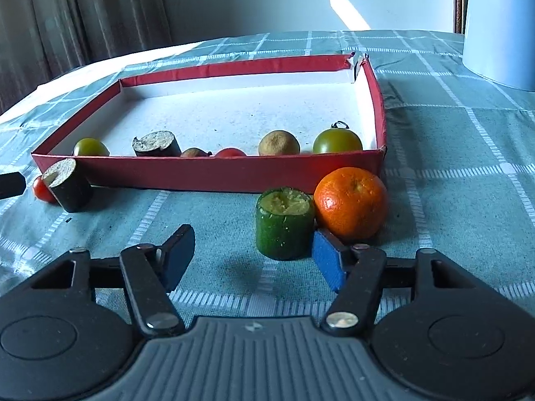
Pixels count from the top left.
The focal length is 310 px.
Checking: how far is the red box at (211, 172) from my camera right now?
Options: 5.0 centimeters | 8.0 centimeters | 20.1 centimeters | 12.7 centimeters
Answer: 20.1 centimeters
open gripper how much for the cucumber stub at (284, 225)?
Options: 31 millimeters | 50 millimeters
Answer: 31 millimeters
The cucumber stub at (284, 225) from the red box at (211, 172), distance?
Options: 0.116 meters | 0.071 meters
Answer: 0.071 meters
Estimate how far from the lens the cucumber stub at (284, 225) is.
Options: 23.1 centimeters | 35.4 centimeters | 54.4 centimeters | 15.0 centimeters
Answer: 15.0 centimeters
